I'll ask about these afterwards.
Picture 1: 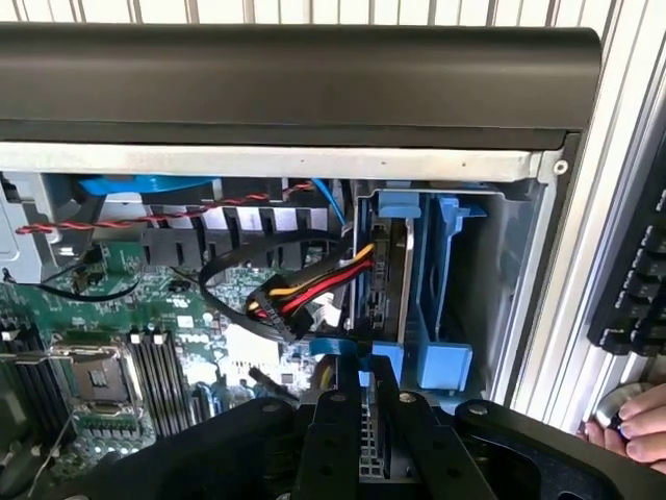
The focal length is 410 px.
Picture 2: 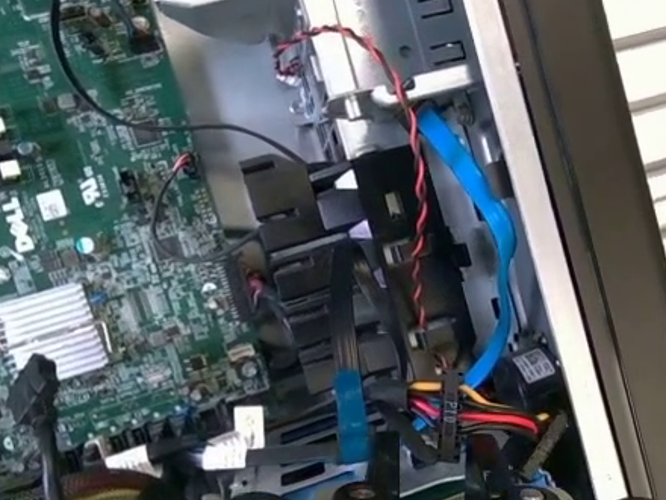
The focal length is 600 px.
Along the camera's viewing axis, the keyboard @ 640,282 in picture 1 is 31.0 centimeters out.
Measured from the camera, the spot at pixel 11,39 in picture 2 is 31.3 centimeters away.
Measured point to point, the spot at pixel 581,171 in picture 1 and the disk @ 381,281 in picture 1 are 23.1 centimeters apart.
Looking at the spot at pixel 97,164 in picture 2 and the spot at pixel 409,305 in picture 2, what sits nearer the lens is the spot at pixel 409,305 in picture 2.
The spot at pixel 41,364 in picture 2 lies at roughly 25.8 centimeters from the camera.
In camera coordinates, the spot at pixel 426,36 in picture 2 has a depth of 24.6 centimeters.
